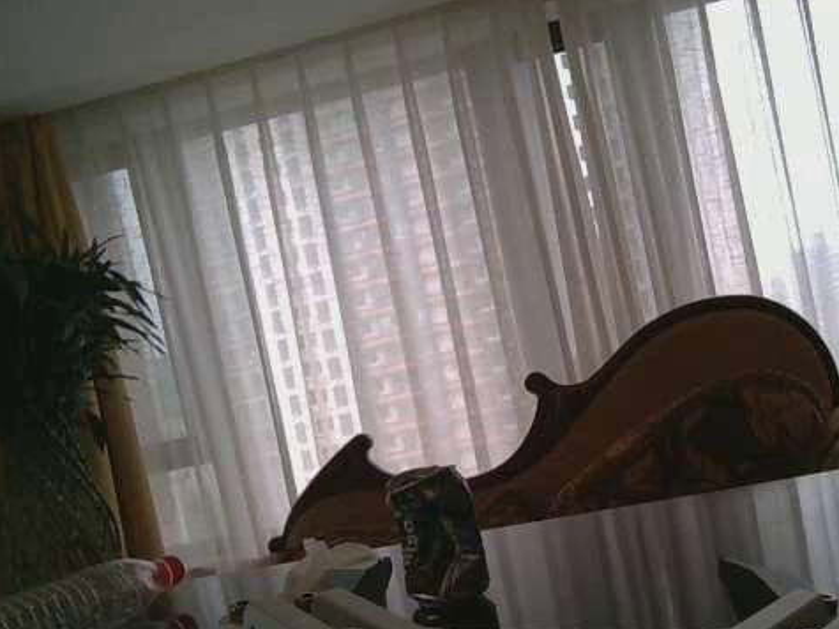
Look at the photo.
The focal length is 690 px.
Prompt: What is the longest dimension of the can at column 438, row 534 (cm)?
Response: 9.4 centimeters

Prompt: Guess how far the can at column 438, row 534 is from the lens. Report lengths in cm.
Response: 49.2 centimeters

